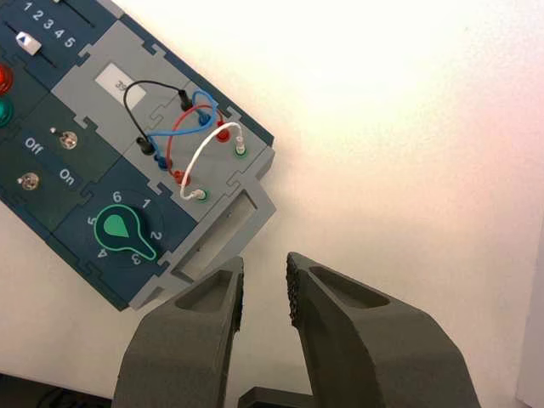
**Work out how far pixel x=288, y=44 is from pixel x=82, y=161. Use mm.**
280 millimeters

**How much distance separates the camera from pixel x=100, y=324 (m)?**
0.403 meters

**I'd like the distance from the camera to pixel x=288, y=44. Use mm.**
450 millimeters

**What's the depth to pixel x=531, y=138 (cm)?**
45.8 centimeters

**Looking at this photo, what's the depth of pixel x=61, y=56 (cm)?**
34.5 centimeters

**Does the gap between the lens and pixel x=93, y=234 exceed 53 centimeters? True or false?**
false

